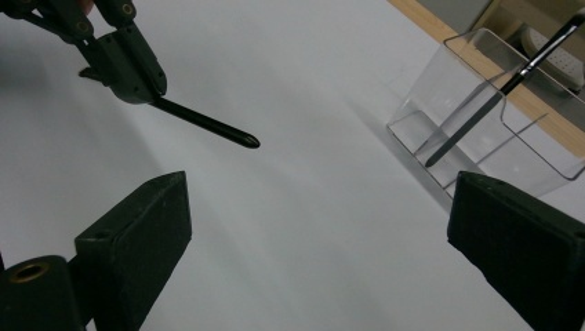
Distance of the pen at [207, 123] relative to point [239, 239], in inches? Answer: 3.8
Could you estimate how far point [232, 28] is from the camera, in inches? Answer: 13.7
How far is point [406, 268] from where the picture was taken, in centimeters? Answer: 23.1
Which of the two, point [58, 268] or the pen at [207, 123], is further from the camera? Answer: pen at [207, 123]
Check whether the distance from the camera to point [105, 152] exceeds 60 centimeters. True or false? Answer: false
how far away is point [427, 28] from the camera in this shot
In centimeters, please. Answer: 46.5
